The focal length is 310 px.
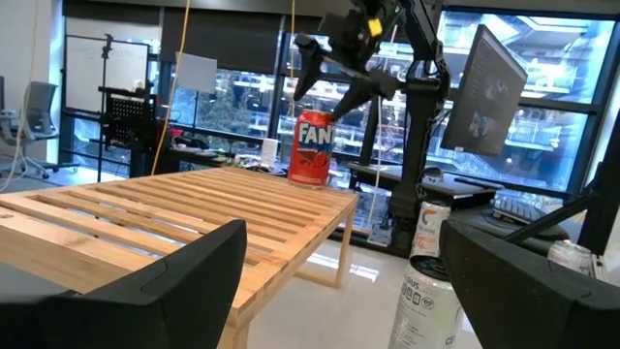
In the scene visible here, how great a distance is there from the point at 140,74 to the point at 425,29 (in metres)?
3.899

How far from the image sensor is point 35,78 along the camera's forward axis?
12.537ft

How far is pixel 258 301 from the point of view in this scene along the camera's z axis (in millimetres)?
183

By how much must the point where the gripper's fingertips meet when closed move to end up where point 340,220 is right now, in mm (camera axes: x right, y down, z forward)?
(25, 35, 287)

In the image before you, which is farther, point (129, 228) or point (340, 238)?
point (340, 238)

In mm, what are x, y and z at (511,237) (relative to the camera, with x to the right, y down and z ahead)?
(433, 131, 676)

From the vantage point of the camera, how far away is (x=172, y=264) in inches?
2.84

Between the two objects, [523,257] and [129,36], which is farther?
[129,36]

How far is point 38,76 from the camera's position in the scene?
12.578 feet

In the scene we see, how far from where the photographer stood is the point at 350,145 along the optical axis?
10.964 ft

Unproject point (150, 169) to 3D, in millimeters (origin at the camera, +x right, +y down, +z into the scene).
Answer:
(-1328, -71, 2553)

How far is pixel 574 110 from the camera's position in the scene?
3062 mm

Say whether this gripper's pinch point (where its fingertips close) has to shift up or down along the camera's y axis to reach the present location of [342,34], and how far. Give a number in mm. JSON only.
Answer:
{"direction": "up", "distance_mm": 223}

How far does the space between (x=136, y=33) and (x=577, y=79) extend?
4.784 meters

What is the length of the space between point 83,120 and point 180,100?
4.840 feet

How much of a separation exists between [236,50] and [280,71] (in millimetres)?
553

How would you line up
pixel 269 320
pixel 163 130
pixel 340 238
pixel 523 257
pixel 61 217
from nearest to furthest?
pixel 523 257 < pixel 61 217 < pixel 269 320 < pixel 340 238 < pixel 163 130

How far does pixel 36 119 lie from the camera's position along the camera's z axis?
12.683ft

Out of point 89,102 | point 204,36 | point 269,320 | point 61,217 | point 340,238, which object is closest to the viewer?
point 61,217

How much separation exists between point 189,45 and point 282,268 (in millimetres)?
3941

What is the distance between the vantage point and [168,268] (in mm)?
70

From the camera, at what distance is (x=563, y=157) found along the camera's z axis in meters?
3.171

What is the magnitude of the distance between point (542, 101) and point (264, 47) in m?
2.914

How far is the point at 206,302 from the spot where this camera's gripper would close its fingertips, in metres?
0.050

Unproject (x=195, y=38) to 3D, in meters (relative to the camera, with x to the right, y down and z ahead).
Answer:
(-1.332, -1.579, 3.527)

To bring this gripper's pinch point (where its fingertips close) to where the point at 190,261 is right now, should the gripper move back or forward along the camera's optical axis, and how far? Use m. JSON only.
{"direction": "back", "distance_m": 0.036}

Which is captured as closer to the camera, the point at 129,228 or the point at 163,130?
the point at 129,228
